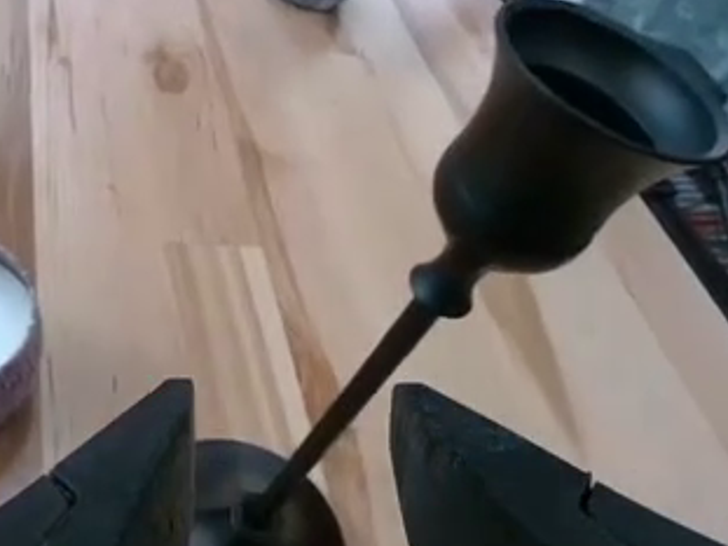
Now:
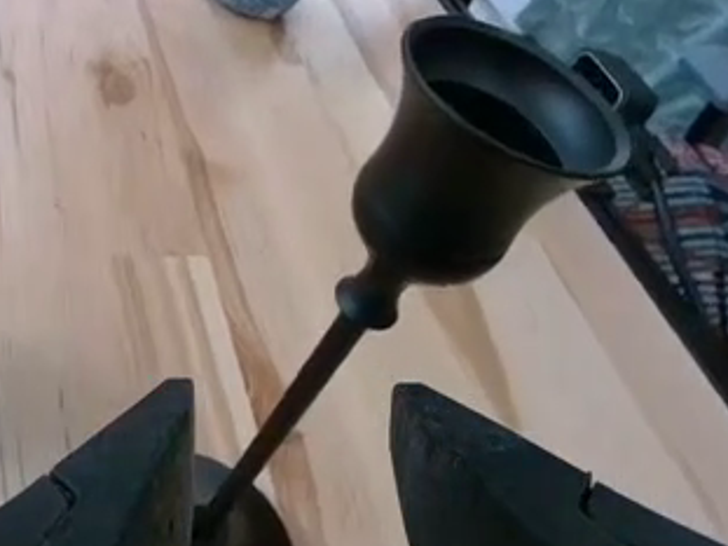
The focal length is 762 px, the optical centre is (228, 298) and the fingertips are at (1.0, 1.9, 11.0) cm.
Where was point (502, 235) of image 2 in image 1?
[590, 221]
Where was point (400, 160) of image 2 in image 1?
[487, 141]
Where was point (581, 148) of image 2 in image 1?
[678, 134]
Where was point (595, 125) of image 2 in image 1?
[693, 110]
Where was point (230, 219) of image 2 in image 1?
[284, 209]
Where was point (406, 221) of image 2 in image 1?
[490, 204]
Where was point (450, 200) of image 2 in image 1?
[538, 182]
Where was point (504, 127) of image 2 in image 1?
[598, 109]
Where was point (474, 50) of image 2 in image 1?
[564, 33]
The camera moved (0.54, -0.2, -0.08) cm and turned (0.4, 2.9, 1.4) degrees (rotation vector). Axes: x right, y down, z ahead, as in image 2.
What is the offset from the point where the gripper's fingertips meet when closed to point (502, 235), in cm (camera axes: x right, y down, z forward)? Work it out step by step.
In image 1: (590, 221)
Lens distortion: small
Without the rotation = (590, 221) rotated by (-0.4, -2.9, -1.4) degrees = (542, 220)
Disparity in x = 542 - 502 = 40 px
Pixels from centre = 542 - 228 = 314 px
Depth = (focal length × move right - pixels from centre × move ahead) / disparity = (762 × 0.54 - 314 × (-0.08)) / 40 = (411.48 - (-25.12)) / 40 = 436.6 / 40 = 10.9 cm
Right of the camera = (x - centre x) × depth / focal length = (502 - 228) × 10.9 / 762 = 3.9 cm
Down from the camera = (y - centre y) × depth / focal length = (235 - 298) × 10.9 / 762 = -0.9 cm
From the fingertips = (right, down, depth) - fingertips = (3.9, -0.9, 10.9) - (1.0, 1.9, 11.0) = (2.9, -2.8, -0.1) cm
Between the fingers? no
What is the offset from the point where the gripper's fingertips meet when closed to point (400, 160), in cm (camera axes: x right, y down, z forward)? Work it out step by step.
In image 1: (487, 141)
Lens distortion: small
Without the rotation = (487, 141) rotated by (-0.4, -2.9, -1.4) degrees = (441, 143)
Disparity in x = 441 - 400 = 41 px
Pixels from centre = 441 - 228 = 213 px
Depth = (focal length × move right - pixels from centre × move ahead) / disparity = (762 × 0.54 - 213 × (-0.08)) / 41 = (411.48 - (-17.04)) / 41 = 428.52 / 41 = 10.5 cm
Right of the camera = (x - centre x) × depth / focal length = (400 - 228) × 10.5 / 762 = 2.4 cm
Down from the camera = (y - centre y) × depth / focal length = (160 - 298) × 10.5 / 762 = -1.9 cm
From the fingertips = (right, down, depth) - fingertips = (2.4, -1.9, 10.5) - (1.0, 1.9, 11.0) = (1.4, -3.8, -0.5) cm
Between the fingers? no
